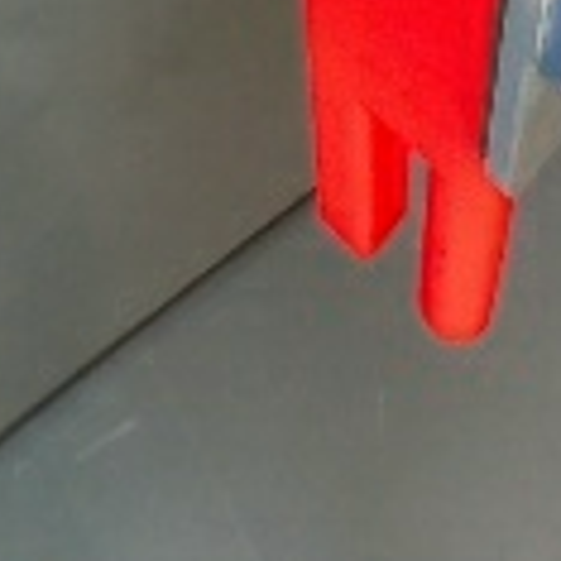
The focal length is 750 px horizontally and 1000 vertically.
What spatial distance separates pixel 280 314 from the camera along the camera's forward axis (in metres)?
0.373

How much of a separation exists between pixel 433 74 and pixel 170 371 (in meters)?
0.253

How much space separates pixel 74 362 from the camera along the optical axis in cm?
35.9

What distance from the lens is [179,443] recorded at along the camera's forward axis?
35.3cm

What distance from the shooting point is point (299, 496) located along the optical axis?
33.9 cm

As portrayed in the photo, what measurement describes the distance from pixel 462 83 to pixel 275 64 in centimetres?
25.0

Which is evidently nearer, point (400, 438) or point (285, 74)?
point (400, 438)

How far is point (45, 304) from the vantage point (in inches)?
13.76

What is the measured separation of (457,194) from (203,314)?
23.8 cm

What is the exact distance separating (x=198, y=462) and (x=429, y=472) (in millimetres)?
103

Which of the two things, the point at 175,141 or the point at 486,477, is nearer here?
the point at 486,477

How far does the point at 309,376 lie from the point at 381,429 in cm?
3.9

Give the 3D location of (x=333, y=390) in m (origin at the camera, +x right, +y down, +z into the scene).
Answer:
(0.026, 0.038, 0.356)

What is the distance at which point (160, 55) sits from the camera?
34.9 cm

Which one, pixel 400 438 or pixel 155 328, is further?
pixel 155 328

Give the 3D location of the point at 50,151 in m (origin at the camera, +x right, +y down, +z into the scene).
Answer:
(-0.100, -0.043, 0.339)

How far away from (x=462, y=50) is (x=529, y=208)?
279mm

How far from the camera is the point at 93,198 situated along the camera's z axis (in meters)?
0.349

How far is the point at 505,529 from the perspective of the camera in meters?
0.325

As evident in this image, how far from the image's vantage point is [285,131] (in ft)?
1.240

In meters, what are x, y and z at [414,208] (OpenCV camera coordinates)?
(0.071, -0.029, 0.390)
